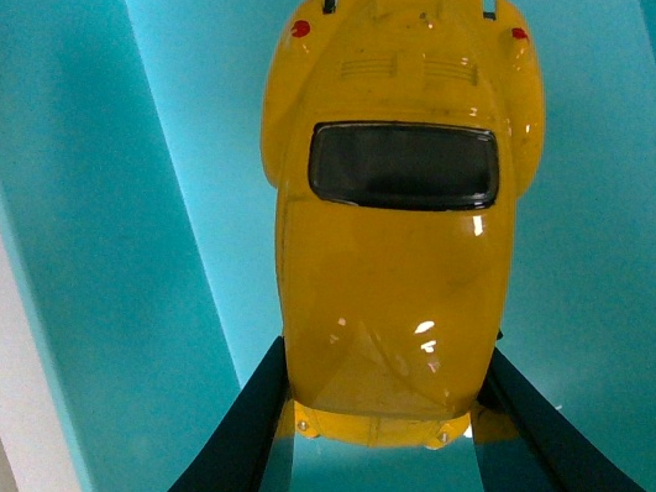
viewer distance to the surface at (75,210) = 17.7 centimeters
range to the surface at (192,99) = 24.4 centimeters
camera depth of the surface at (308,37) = 7.6 centimeters
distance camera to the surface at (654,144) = 20.3 centimeters
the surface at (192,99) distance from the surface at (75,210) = 9.3 centimeters
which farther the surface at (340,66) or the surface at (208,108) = The surface at (208,108)
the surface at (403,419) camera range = 8.0 centimeters
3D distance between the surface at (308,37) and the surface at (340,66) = 0.9 centimeters
